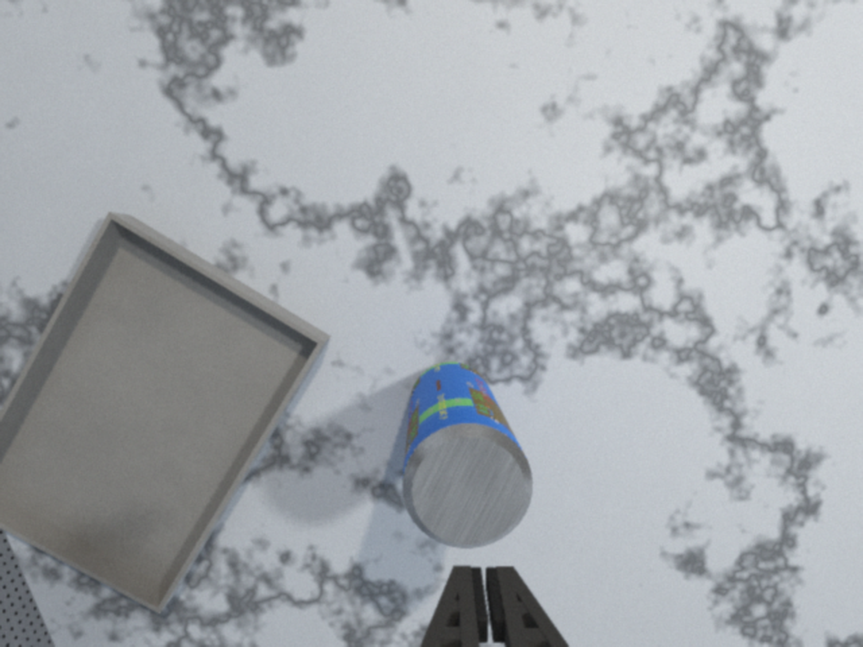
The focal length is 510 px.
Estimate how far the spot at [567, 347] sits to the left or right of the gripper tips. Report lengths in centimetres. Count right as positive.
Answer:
7.3
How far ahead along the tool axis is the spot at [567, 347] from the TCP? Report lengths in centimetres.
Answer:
22.4
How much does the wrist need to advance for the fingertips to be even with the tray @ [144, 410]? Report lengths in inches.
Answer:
8.3
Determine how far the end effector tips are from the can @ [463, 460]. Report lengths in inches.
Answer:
3.5
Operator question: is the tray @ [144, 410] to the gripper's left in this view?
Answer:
Yes.
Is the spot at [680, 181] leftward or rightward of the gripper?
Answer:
right
